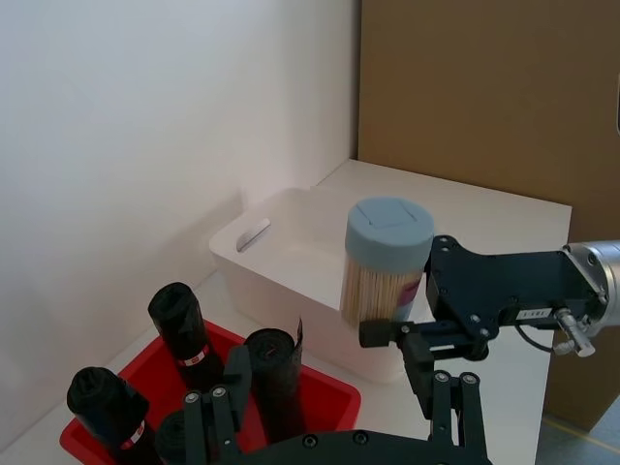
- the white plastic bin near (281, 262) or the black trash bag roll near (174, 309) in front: The black trash bag roll
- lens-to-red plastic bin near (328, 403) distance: 40.1 cm
